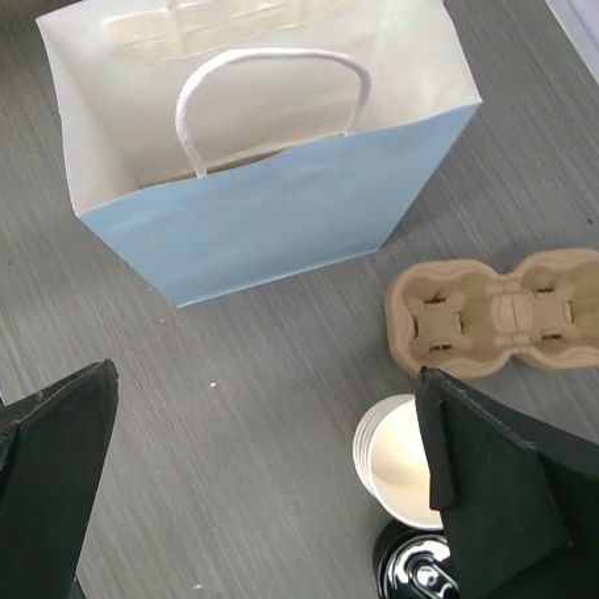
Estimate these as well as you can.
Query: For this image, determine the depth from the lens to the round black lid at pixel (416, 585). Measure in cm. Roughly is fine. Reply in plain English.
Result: 42cm from the camera.
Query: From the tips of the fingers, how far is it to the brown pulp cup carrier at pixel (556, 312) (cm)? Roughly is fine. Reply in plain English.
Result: It measures 44cm.
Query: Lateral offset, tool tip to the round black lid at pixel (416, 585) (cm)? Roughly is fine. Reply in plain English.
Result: From here, 12cm right.
